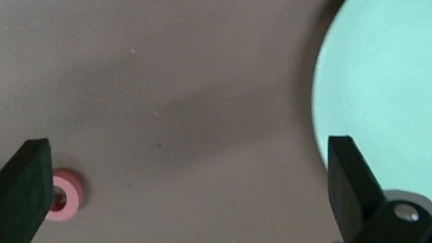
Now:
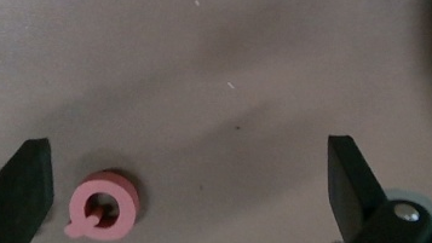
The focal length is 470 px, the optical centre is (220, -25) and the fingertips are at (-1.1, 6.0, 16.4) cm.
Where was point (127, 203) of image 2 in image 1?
[72, 194]
